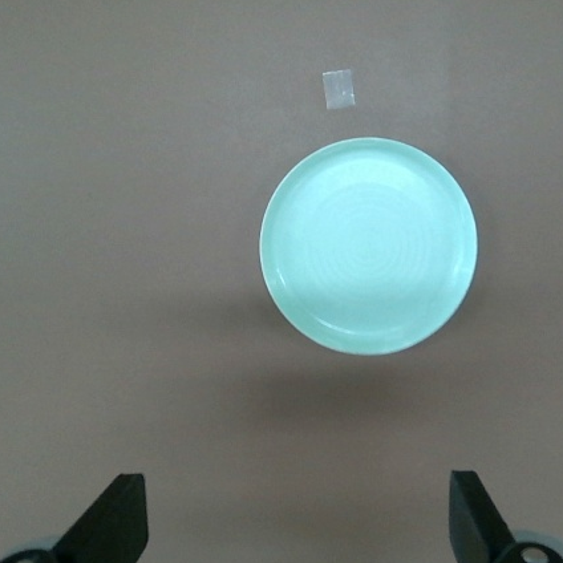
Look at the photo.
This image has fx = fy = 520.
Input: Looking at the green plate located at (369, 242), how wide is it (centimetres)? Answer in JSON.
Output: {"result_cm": 18.5}
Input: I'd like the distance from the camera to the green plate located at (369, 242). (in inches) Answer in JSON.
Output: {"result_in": 17.7}
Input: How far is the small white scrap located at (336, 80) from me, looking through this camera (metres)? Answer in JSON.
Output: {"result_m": 0.427}
